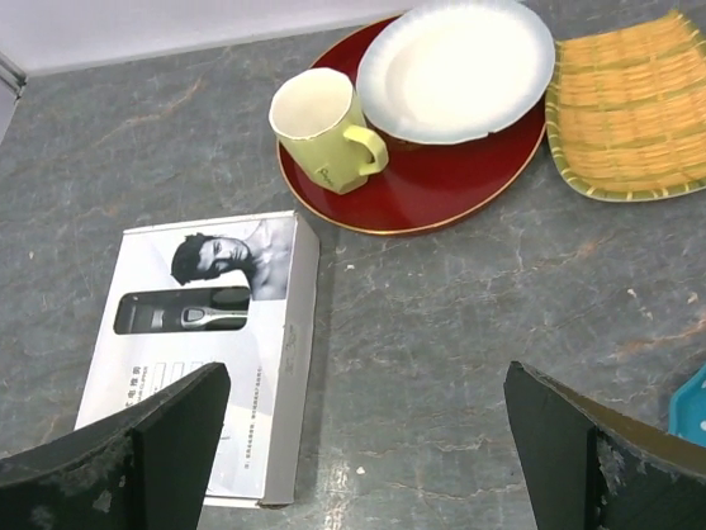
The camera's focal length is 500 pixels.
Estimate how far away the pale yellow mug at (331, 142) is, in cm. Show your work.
Real span ≈ 12.0 cm
Edges: (296, 76), (355, 186)
Apparent span = √((355 − 296)² + (186 − 76)²) = 125 px
Depth = focal length × real span ÷ apparent span = 500 × 12.0 ÷ 125 = 48.0 cm
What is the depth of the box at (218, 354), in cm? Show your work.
Real span ≈ 21.5 cm
Edges: (97, 340), (308, 365)
Apparent span = √((308 − 97)² + (365 − 340)²) = 212 px
Depth = focal length × real span ÷ apparent span = 500 × 21.5 ÷ 212 = 50.7 cm
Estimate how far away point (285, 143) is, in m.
0.462
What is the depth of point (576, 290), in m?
0.449
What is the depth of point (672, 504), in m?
0.069
